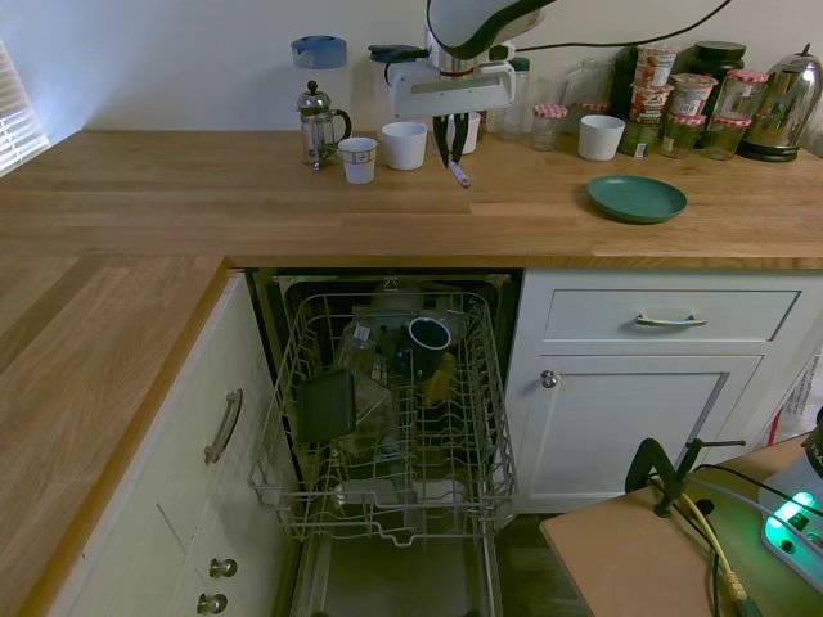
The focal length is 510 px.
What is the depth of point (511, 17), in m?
0.56
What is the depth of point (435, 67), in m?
0.75
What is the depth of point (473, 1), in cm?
56.8
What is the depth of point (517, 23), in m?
0.63
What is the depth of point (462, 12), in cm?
57.8
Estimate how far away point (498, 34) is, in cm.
60.3
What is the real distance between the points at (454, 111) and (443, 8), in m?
0.23
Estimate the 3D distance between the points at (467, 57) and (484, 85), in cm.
17.9
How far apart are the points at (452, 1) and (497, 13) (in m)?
0.06
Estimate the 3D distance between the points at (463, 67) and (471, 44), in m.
0.14
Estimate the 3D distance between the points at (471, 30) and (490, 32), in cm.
2.2
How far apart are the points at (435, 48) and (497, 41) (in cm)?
13.3
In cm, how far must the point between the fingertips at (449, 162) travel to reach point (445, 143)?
4.5
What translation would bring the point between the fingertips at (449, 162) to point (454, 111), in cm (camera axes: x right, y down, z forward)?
0.2, -5.9, -8.2
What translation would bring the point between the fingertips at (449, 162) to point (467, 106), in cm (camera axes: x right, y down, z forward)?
2.2, -6.6, -8.4
